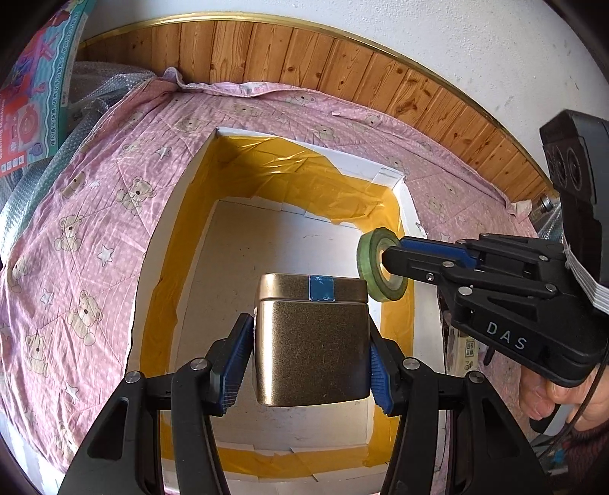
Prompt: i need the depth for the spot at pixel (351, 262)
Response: About 31.7 centimetres.

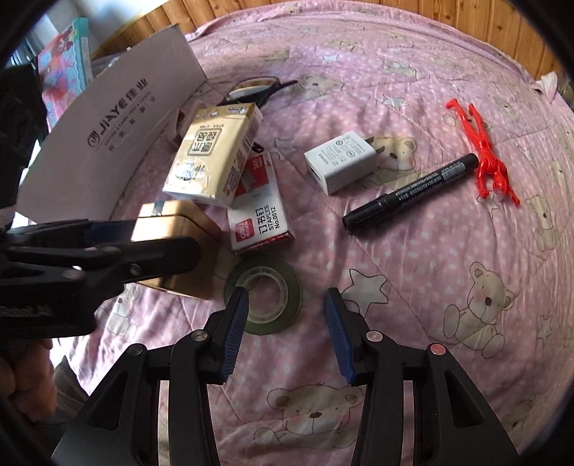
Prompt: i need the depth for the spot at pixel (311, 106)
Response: About 18.9 centimetres.

